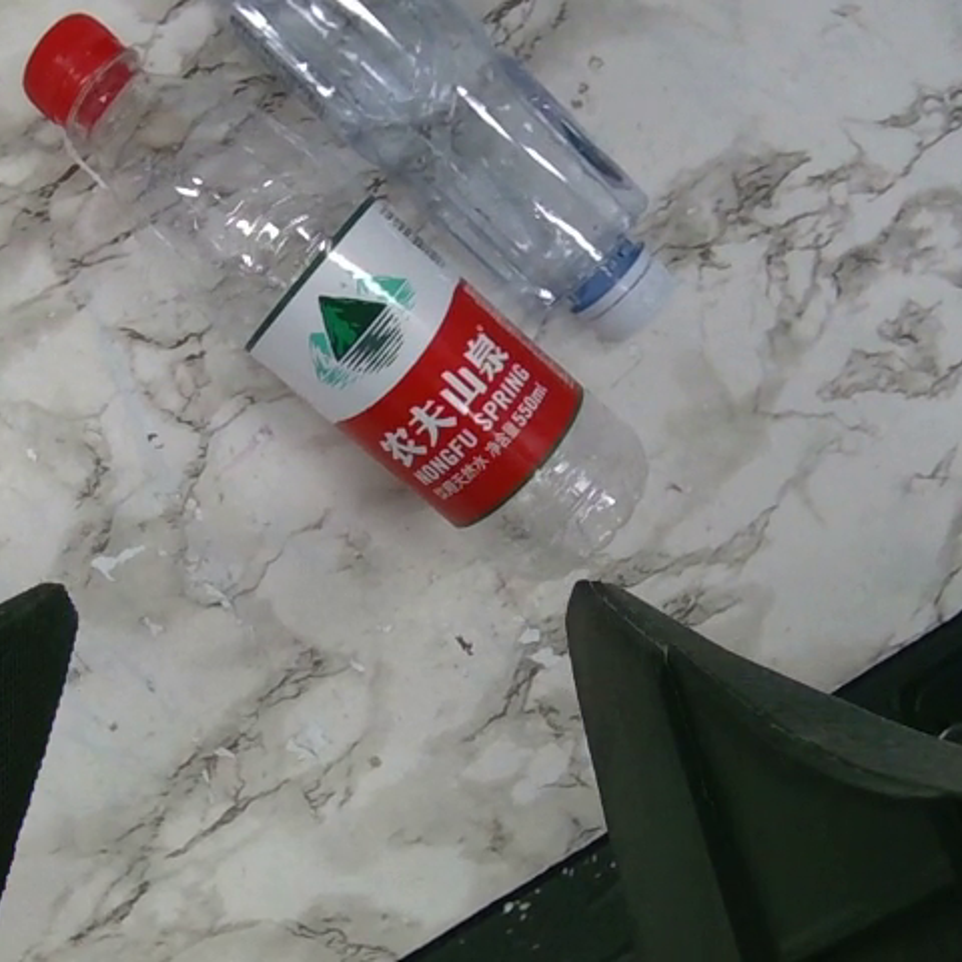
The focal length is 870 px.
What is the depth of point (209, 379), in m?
0.302
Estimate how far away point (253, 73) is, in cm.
30.8
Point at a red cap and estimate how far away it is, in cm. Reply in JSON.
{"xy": [73, 79], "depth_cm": 25.2}
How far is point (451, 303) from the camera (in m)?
0.259
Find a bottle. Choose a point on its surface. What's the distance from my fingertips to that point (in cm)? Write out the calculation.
Where the fingertips would meet: pixel (318, 600), depth ~ 14.9 cm
Bottle: pixel (391, 345), depth ~ 25.3 cm
Ahead = object depth - fingertip depth = 25.3 - 14.9 = 10.4 cm
Right of the fingertips ~ 1.6 cm
Down from the fingertips ~ -6.1 cm
Distance = sqrt(ahead**2 + right**2 + down**2) = sqrt(10.4**2 + 1.6**2 + (-6.1)**2) = 12.2 cm
